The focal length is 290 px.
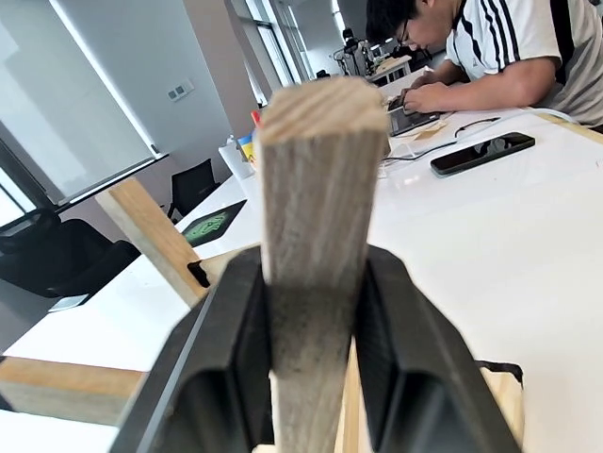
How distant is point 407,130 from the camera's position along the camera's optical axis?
2.859 feet

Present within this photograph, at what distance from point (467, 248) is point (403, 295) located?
1.092 ft

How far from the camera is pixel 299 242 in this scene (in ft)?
0.210

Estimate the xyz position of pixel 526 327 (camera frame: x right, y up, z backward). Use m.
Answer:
(0.184, -0.072, -0.240)

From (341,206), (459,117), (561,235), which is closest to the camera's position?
(341,206)

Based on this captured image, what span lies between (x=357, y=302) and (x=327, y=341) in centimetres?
1.4

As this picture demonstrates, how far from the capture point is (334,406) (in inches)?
3.57

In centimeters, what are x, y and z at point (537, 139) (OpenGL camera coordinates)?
(40.4, 17.7, -50.2)

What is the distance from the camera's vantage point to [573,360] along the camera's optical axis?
204 millimetres

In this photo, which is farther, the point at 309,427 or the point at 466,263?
the point at 466,263

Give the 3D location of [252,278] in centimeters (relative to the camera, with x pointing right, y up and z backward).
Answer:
(-1.3, -0.9, -7.0)

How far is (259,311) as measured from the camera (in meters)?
0.067

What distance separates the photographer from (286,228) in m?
0.063

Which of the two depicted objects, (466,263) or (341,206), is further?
(466,263)

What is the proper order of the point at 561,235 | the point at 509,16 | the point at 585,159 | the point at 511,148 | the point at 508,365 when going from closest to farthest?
1. the point at 508,365
2. the point at 561,235
3. the point at 585,159
4. the point at 511,148
5. the point at 509,16

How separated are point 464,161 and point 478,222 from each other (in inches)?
7.86

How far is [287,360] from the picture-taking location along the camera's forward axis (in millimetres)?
80

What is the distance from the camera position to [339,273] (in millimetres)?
67

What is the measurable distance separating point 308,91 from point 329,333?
0.198 ft

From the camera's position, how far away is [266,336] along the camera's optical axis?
73 millimetres

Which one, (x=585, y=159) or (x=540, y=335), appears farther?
(x=585, y=159)

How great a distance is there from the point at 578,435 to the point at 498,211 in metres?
0.281

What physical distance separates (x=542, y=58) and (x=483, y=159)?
333 millimetres
